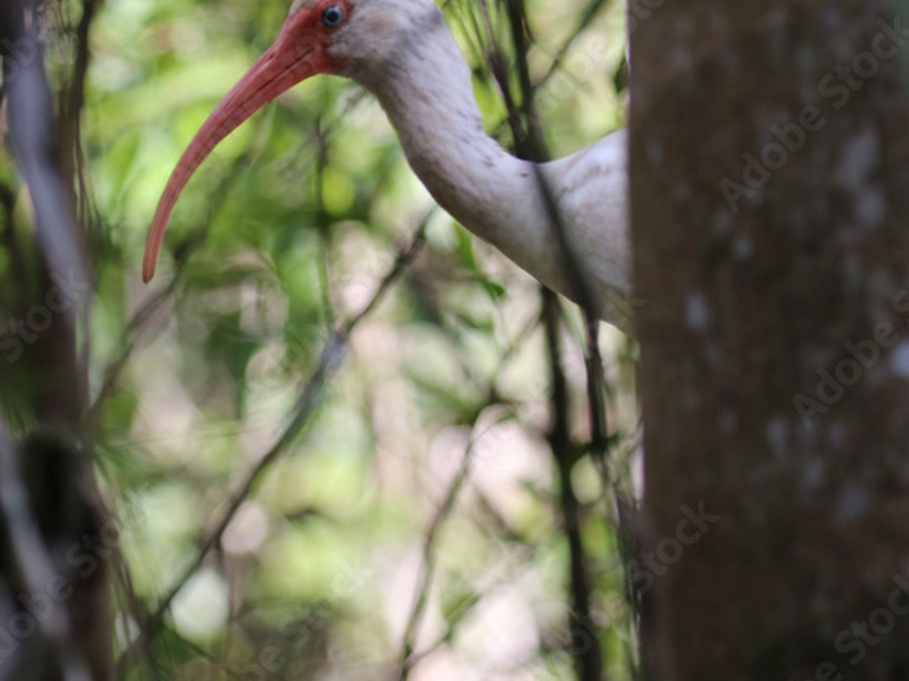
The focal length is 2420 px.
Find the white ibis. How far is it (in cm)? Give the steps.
Position in the image: (437, 134)
Edge pixels: (277, 40), (628, 248)
Size in pixels = √((628 − 277)² + (248 − 40)²) = 408 px
Physical size ≈ 20.0 cm
Depth = focal length × physical size / size in pixels = 2420 × 20.0 / 408 = 118.6 cm
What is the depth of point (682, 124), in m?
0.748
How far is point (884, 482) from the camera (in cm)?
72.2
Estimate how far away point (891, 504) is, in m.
0.721
